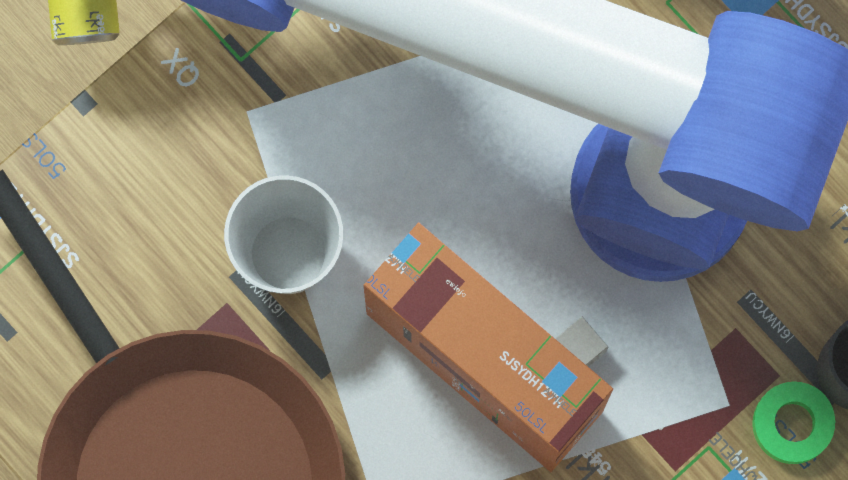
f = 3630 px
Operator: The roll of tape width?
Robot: 0.06 m.
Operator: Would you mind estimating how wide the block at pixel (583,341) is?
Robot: 0.03 m.
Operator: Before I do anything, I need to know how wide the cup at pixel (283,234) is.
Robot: 0.09 m.
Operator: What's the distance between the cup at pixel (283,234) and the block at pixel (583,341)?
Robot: 0.25 m.
